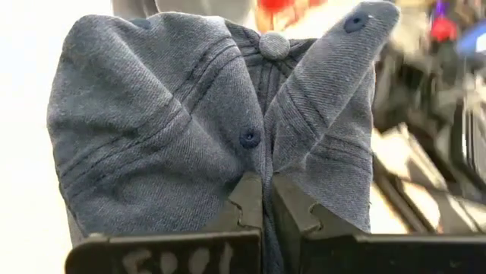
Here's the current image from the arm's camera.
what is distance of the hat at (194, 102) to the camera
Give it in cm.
around 11.5cm
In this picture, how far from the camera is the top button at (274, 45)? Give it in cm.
around 12.9cm
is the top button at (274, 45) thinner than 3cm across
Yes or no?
yes
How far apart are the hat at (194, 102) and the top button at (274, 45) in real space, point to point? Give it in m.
around 0.053m
